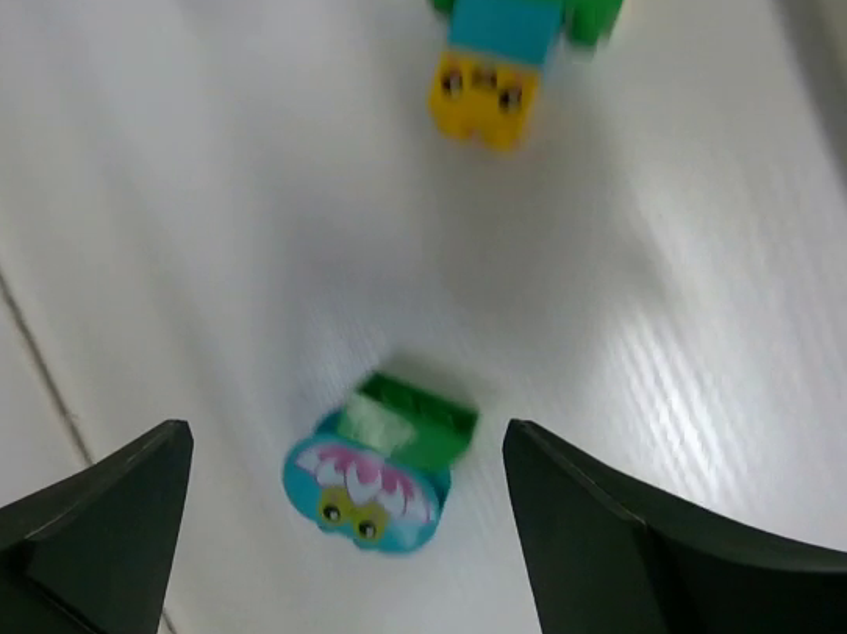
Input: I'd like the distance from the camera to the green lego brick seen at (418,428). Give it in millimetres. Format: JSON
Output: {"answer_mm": 221}
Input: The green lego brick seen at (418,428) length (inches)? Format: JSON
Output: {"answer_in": 1.8}
